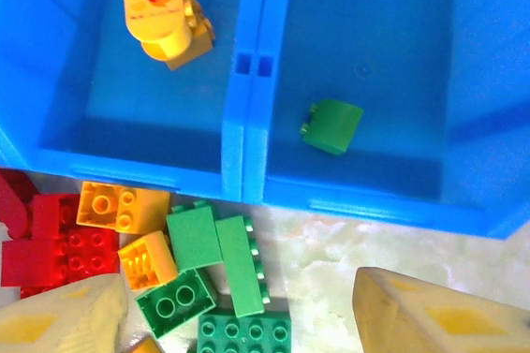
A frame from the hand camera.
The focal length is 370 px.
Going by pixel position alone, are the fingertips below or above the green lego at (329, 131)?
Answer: below
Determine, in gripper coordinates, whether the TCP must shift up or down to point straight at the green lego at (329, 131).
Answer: down
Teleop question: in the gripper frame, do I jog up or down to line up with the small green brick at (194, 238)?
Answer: down
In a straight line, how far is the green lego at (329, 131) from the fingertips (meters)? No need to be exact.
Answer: 0.17
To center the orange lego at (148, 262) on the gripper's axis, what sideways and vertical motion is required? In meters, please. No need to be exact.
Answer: 0.06 to the left, 0.10 down
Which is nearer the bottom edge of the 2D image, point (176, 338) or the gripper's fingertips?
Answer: point (176, 338)
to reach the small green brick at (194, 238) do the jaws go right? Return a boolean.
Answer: false
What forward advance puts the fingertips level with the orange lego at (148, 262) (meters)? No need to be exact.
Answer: 0.12
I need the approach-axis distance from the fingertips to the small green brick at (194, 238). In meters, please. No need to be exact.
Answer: 0.13
